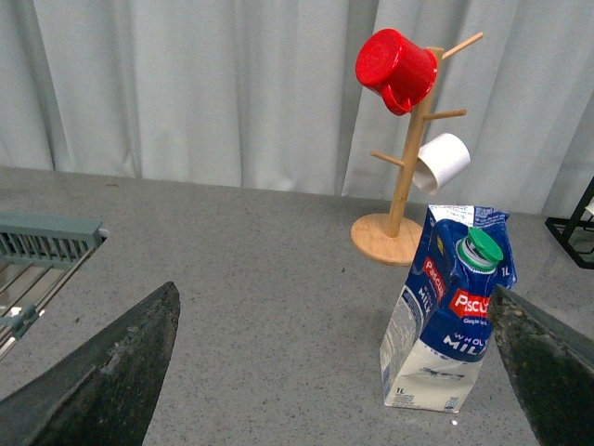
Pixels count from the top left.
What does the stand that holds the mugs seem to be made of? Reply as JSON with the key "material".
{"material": "wood"}
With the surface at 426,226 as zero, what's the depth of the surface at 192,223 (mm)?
302mm, approximately.
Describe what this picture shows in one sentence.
A wooden stand holding two mugs and a carton with a cap sit on a grey surface in front of a pale curtain or panelled wall, with dark gripper fingers at the lower edges.
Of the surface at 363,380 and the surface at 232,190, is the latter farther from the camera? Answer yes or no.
Yes.
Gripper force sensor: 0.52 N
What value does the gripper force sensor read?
The gripper force sensor reads 0.52 N.
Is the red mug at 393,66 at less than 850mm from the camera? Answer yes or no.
Yes.
